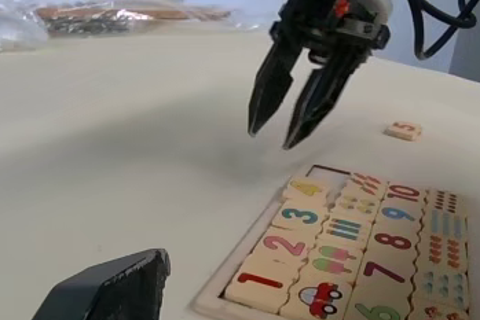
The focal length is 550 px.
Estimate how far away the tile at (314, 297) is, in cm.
26.6
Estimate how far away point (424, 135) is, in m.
0.537
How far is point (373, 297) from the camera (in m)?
0.276
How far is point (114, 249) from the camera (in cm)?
28.8
